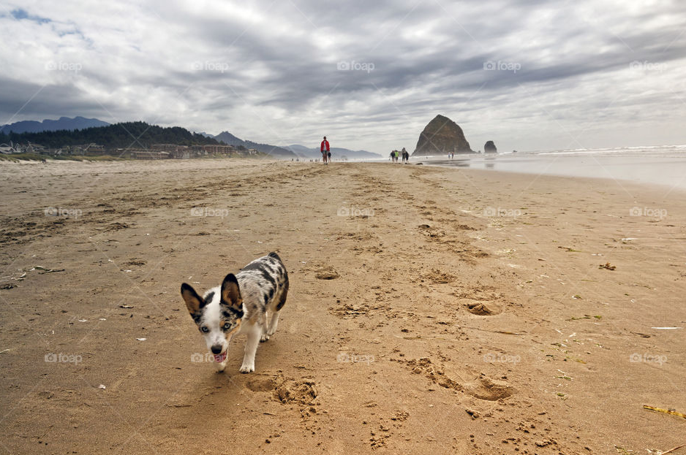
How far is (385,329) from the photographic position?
432cm

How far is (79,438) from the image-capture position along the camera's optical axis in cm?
270

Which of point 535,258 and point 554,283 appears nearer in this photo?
point 554,283

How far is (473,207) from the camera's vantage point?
12.4 m

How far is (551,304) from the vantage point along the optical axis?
4882 mm

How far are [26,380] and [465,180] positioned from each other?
2150 centimetres

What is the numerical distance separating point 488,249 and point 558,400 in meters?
4.67

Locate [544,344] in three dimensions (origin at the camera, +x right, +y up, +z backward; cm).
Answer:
(235, -136, -390)

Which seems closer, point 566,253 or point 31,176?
point 566,253

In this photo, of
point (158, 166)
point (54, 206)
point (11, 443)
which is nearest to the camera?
point (11, 443)

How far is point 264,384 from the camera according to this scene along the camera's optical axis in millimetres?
3399

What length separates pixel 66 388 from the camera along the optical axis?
10.6 feet

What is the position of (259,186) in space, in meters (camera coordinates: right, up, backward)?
(-4.18, 2.04, -16.64)

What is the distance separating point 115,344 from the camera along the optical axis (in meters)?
3.95

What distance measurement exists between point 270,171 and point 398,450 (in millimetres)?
24675

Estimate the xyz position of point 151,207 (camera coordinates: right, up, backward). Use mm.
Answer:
(-6440, 666, -11214)

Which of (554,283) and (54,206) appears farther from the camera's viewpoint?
(54,206)

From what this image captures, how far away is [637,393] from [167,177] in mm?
22863

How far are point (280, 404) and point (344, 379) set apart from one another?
67 cm

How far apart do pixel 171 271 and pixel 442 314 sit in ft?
15.6

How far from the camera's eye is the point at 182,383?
3372 mm

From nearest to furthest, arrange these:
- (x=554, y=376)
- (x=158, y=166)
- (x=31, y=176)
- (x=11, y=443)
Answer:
(x=11, y=443) → (x=554, y=376) → (x=31, y=176) → (x=158, y=166)

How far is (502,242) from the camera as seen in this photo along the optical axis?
7837 mm
